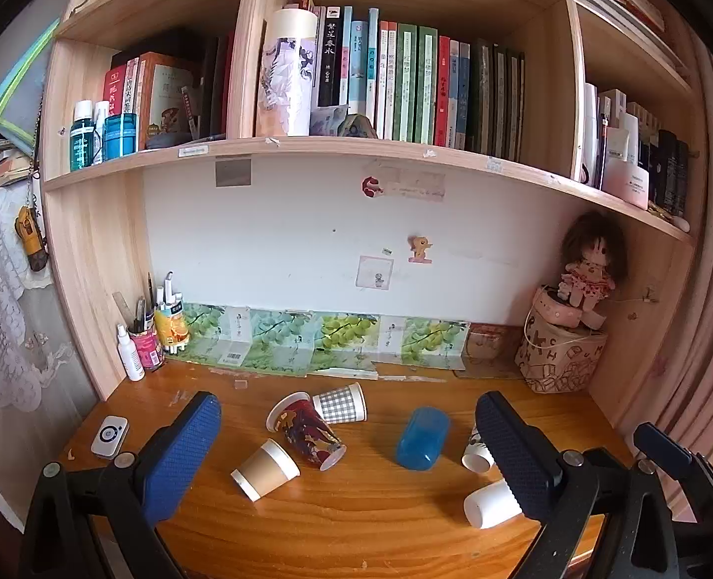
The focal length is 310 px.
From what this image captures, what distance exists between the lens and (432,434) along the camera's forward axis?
437 millimetres

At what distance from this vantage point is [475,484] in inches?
15.54

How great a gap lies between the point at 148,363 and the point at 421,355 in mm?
654

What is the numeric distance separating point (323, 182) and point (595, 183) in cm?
48.2

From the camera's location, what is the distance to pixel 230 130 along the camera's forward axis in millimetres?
274

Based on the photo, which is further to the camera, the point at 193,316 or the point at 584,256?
the point at 193,316

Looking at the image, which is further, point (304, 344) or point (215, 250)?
point (304, 344)

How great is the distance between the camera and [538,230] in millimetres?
600

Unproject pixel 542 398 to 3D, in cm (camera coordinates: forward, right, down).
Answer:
(58.6, 43.9, 24.7)

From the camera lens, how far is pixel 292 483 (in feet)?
1.273

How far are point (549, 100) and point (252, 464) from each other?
0.652 m

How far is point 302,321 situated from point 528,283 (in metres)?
0.550

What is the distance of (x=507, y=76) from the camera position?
1.152ft

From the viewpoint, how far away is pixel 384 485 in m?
0.398

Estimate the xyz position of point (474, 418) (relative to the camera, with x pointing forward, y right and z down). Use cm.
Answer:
(53.9, 23.7, 25.4)

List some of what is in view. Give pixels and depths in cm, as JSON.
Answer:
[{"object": "blue plastic cup", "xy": [423, 437], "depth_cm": 43.0}, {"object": "checked cup", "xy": [340, 403], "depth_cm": 49.2}, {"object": "red patterned cup", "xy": [307, 430], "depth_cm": 41.7}, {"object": "wooden desk", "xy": [370, 535], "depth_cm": 31.6}, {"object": "brown paper cup", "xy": [265, 469], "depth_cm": 35.1}]

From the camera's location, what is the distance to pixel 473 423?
525 mm

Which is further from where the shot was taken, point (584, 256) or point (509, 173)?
point (584, 256)
